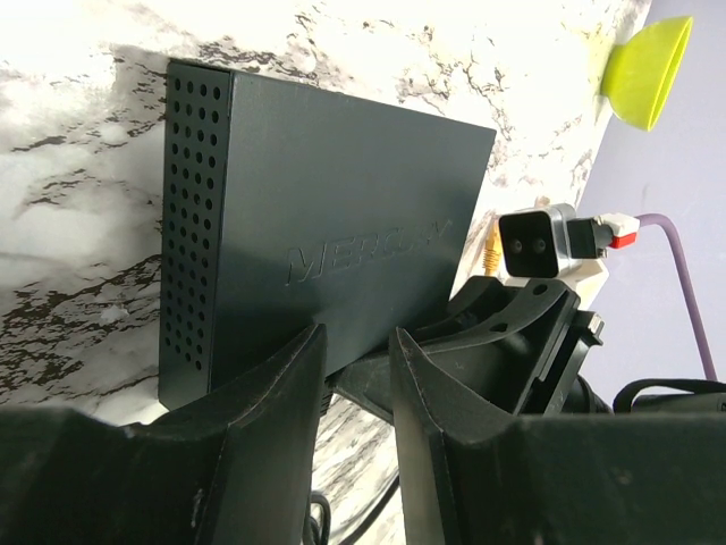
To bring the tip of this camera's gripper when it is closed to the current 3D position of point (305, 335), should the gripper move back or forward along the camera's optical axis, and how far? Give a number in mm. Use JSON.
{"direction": "back", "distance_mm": 19}

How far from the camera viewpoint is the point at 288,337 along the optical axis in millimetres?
119

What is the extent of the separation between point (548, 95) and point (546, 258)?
162 millimetres

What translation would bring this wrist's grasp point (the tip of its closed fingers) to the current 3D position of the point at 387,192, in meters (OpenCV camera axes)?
(0.014, -0.049, 0.007)

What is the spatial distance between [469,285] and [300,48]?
17.1 centimetres

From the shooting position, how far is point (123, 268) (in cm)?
11.4

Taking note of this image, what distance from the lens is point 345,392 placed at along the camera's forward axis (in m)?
0.179

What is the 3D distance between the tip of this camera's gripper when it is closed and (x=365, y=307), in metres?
0.026

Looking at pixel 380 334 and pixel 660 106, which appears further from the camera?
pixel 660 106

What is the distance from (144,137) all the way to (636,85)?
50.0cm

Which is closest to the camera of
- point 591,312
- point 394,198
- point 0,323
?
point 0,323

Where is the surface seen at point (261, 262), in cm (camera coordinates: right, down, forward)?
(-2.8, -0.4, 11.9)

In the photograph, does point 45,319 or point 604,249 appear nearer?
point 45,319

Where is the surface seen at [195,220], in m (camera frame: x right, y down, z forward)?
(-0.043, -0.014, 0.111)

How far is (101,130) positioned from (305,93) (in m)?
0.047

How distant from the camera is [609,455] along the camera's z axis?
0.102 ft

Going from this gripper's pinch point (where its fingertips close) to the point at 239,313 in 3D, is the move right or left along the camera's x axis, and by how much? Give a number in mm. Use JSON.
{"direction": "left", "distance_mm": 28}

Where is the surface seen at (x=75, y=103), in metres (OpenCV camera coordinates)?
(-0.061, -0.037, 0.093)

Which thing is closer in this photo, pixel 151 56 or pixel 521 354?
pixel 151 56

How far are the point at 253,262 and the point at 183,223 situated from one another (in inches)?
0.79

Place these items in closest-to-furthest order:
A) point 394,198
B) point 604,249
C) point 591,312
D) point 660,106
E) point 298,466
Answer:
point 298,466 < point 394,198 < point 591,312 < point 604,249 < point 660,106

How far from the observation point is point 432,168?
0.574 feet

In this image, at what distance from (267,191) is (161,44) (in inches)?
1.60

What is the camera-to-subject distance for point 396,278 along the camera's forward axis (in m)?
0.186

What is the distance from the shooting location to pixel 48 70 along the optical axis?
0.286 feet

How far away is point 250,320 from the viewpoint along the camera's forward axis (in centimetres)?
12.4

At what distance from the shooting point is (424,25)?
182 millimetres
